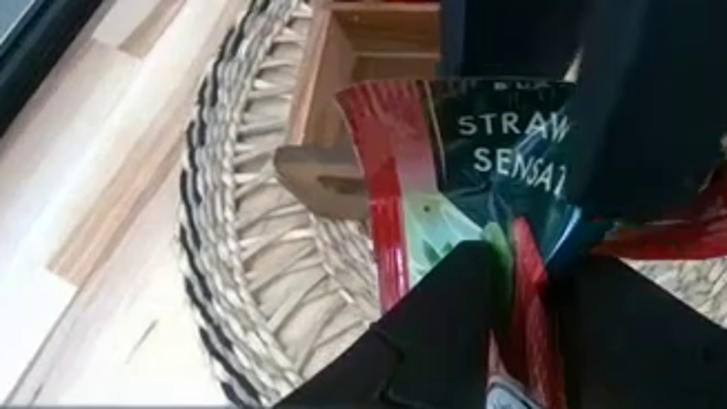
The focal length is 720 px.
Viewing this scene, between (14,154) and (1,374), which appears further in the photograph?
(14,154)

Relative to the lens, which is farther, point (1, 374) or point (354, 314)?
point (1, 374)

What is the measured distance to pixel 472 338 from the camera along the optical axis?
0.248 ft

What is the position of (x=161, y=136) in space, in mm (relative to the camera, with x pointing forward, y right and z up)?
(386, -102, 36)

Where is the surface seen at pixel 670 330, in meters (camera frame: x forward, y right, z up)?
(0.072, 0.032, -0.013)

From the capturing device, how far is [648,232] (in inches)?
3.84

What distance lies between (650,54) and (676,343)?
29 millimetres

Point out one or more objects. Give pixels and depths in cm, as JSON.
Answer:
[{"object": "red tea sachet", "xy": [470, 176], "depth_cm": 10.2}]

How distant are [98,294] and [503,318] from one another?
30.4 cm

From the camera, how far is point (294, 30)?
1.254ft

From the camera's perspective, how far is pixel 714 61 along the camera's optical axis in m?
0.07

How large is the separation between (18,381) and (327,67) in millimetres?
203

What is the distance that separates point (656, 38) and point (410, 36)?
0.890 ft

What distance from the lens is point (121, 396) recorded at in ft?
1.13

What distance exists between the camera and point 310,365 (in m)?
0.32

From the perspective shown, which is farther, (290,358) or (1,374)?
(1,374)

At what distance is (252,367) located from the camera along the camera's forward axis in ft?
1.07

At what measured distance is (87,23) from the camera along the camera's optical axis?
42.6 centimetres
